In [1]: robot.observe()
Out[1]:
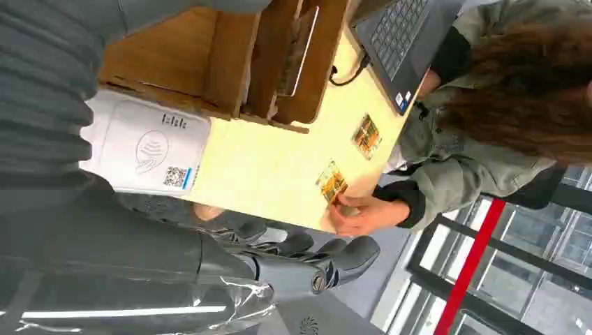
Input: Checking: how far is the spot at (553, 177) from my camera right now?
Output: 96.4 centimetres
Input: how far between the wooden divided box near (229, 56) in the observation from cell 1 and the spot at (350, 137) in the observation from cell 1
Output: 32.6 centimetres
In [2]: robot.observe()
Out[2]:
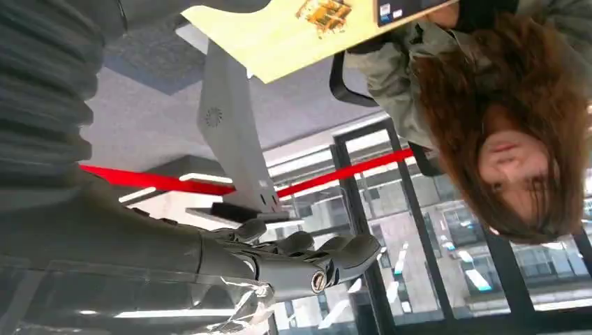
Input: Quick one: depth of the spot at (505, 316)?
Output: 266.7 centimetres
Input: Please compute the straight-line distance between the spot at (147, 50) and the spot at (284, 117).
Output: 141.1 centimetres
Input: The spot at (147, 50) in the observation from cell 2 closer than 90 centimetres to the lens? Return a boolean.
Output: false
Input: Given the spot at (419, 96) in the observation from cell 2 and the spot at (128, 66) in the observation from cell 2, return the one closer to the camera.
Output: the spot at (419, 96) in the observation from cell 2
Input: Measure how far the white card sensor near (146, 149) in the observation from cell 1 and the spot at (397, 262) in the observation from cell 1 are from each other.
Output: 316.0 centimetres
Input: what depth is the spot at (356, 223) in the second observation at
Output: 335.4 centimetres
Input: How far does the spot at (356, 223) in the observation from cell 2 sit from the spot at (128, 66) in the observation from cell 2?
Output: 260.7 centimetres
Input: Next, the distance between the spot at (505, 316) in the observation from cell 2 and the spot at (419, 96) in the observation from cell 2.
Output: 288.4 centimetres
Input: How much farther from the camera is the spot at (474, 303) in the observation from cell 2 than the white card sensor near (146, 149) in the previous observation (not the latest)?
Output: 256.5 centimetres
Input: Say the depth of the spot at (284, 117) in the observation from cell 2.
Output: 279.0 centimetres
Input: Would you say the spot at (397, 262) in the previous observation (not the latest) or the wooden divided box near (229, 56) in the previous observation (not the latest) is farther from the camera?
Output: the spot at (397, 262) in the previous observation (not the latest)
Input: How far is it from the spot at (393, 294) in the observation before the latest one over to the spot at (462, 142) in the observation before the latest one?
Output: 279.2 centimetres
